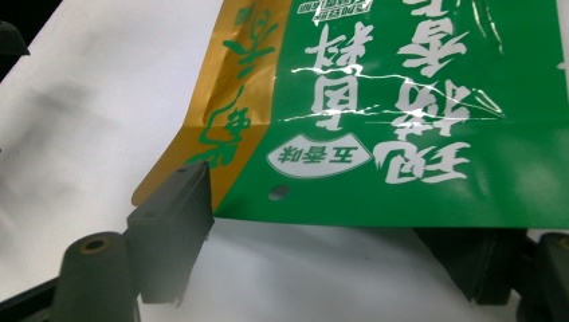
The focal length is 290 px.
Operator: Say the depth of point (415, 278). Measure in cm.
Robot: 9.6 cm
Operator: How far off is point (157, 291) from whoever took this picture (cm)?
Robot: 7.0 cm
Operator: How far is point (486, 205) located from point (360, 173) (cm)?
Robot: 4.2 cm
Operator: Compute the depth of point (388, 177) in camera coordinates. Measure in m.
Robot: 0.084 m
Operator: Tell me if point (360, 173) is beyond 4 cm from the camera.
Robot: yes
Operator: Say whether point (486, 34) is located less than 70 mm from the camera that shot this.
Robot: no
